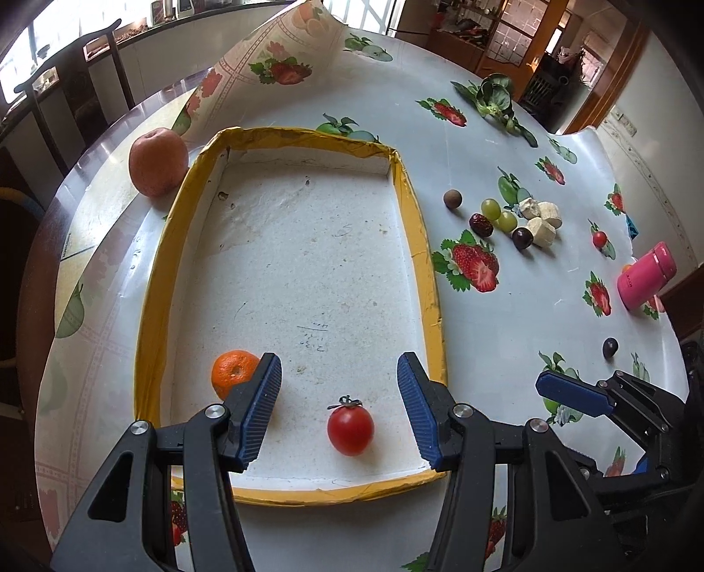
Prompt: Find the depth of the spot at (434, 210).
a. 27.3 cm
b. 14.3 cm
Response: a. 27.3 cm

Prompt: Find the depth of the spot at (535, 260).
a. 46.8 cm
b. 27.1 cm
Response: b. 27.1 cm

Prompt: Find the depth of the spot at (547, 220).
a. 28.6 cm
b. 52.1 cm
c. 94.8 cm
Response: a. 28.6 cm

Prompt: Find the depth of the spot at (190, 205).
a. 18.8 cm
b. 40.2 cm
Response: a. 18.8 cm

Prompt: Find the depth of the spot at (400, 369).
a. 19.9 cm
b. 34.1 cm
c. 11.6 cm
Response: c. 11.6 cm

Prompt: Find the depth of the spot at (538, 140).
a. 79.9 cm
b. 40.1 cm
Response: b. 40.1 cm

